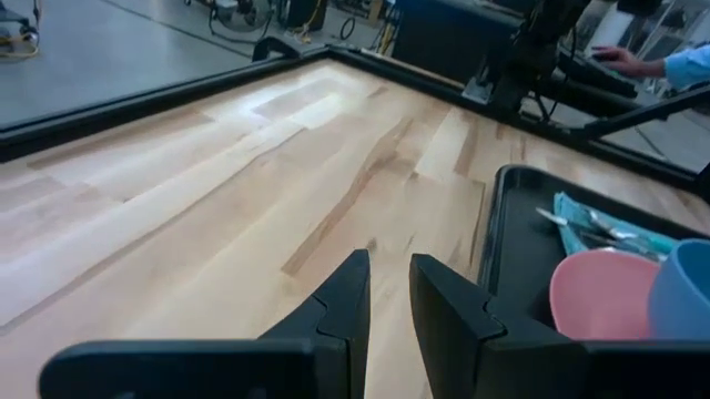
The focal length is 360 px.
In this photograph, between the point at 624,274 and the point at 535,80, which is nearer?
the point at 624,274

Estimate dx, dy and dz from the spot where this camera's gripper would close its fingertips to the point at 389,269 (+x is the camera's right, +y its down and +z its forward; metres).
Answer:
(0.015, 0.033, 0.172)

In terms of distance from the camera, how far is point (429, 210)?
35.2 centimetres

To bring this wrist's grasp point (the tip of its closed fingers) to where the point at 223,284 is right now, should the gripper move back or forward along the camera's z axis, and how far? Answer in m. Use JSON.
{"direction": "forward", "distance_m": 0.131}

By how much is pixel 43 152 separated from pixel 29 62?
2591mm

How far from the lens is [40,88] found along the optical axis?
1.92 meters

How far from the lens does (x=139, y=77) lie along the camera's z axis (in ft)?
7.42

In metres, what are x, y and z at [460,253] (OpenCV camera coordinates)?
(0.089, 0.044, 0.313)

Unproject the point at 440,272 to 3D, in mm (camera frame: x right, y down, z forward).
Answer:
(20, 17, 89)

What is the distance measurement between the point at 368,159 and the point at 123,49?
9.630 feet

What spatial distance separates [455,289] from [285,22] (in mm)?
3758

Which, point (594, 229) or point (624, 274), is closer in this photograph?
point (624, 274)

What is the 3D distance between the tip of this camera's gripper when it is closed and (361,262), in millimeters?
17

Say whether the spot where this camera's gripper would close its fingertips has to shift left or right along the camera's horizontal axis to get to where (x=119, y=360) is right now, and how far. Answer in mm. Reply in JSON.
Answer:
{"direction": "left", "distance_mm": 34}

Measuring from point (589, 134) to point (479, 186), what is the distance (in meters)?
0.36

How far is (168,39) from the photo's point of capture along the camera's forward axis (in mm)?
2907

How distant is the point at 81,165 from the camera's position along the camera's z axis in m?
0.30

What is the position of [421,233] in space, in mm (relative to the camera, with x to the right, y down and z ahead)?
(56, 27, 323)

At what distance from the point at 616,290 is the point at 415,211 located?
18.3cm

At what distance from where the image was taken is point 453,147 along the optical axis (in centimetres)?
48.1

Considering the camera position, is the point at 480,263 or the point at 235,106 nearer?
the point at 480,263

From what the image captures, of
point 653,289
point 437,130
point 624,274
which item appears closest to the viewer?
point 653,289

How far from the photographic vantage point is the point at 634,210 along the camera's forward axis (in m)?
0.44

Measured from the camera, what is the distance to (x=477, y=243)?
0.33m

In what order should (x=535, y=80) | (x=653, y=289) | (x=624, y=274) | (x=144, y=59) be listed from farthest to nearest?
(x=144, y=59) > (x=535, y=80) > (x=624, y=274) > (x=653, y=289)

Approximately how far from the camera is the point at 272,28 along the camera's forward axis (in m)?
3.39

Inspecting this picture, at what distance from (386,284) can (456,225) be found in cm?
11.0
